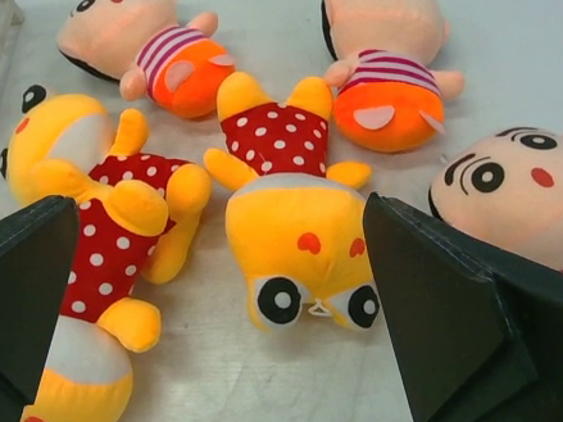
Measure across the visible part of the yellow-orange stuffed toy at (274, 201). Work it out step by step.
Actual size ≈ 9.0 cm
Endpoints: (228, 205), (359, 196)
Size in pixels = √((359 − 228)² + (205 − 196)²) = 131 px
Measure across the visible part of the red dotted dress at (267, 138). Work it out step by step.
Actual size ≈ 8.1 cm
Endpoints: (225, 138), (327, 140)
Size in pixels = √((327 − 225)² + (140 − 138)²) = 102 px
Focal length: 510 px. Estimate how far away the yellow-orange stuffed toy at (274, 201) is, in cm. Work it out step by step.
Depth = focal length × actual size ÷ size in pixels = 510 × 9.0 ÷ 131 = 35.0 cm
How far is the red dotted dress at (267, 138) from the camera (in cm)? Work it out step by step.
Depth = focal length × actual size ÷ size in pixels = 510 × 8.1 ÷ 102 = 40.5 cm
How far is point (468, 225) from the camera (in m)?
0.330
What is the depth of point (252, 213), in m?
0.335
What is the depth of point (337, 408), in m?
0.344
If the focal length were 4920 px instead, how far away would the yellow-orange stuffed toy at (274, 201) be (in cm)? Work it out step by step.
Depth = focal length × actual size ÷ size in pixels = 4920 × 9.0 ÷ 131 = 338.0 cm
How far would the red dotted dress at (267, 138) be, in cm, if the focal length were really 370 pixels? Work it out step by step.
Depth = focal length × actual size ÷ size in pixels = 370 × 8.1 ÷ 102 = 29.4 cm
